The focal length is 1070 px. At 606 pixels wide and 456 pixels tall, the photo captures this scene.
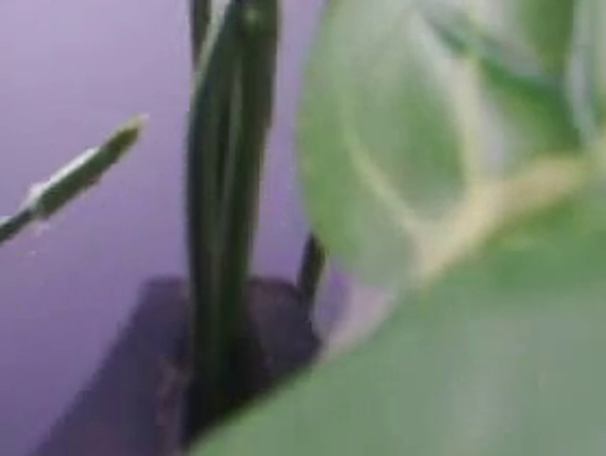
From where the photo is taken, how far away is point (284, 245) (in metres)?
0.87

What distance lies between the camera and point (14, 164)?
921 mm

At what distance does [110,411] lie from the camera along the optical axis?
0.292 ft

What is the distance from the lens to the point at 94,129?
0.90 metres

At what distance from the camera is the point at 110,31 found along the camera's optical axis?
34.09 inches

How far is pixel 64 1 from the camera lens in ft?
2.83

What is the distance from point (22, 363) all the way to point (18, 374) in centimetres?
1.2

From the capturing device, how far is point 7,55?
888mm

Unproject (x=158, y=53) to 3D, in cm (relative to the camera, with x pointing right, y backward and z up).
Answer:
(-11.8, -86.6, 14.2)

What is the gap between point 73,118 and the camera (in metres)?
0.90

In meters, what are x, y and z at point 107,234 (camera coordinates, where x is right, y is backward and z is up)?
(-0.168, -0.929, -0.006)

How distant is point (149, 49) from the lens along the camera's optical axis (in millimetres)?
866

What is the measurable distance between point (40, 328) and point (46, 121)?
192mm

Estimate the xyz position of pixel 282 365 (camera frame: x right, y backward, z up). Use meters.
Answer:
(-0.002, -0.096, -0.012)
